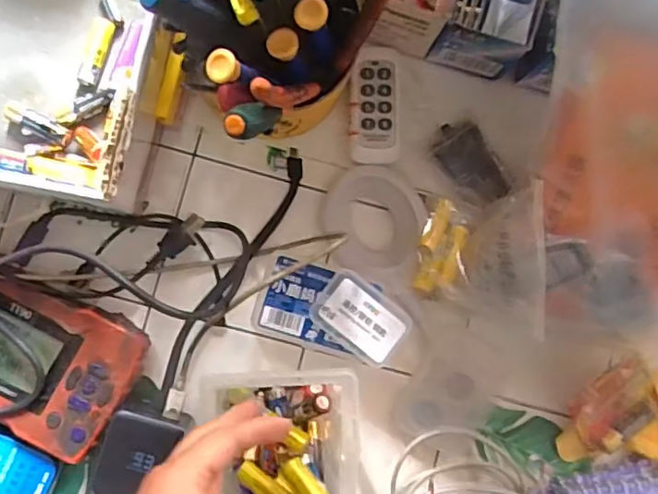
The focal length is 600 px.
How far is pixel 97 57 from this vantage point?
0.42 meters

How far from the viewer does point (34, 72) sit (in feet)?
1.41

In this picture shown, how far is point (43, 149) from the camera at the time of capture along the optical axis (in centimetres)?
42.0

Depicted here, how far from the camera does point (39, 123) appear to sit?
1.344 feet

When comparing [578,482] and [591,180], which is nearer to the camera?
[591,180]

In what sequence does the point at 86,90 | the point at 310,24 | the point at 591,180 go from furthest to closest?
the point at 86,90, the point at 591,180, the point at 310,24

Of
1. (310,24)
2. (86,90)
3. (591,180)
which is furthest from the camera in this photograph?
(86,90)

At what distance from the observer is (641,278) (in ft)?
1.34

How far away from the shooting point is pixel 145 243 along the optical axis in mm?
441

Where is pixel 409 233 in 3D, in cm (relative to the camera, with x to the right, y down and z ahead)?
(6.1, -1.0, 45.9)

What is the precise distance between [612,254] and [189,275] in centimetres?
28.9

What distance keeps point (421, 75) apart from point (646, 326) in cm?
24.1

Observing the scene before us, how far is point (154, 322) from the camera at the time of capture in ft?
1.44

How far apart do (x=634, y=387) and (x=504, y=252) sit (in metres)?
0.15

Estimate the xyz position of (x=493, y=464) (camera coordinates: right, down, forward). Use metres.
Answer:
(0.121, 0.160, 0.451)

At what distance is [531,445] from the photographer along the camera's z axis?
18.39 inches

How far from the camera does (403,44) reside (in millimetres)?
463

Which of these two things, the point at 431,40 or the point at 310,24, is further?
the point at 431,40

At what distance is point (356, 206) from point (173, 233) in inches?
5.52

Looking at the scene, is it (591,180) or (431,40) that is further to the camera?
(431,40)

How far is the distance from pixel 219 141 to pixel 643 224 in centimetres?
29.8

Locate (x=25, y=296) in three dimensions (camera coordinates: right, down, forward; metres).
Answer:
(-0.202, 0.033, 0.390)

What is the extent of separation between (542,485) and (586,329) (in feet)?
0.39
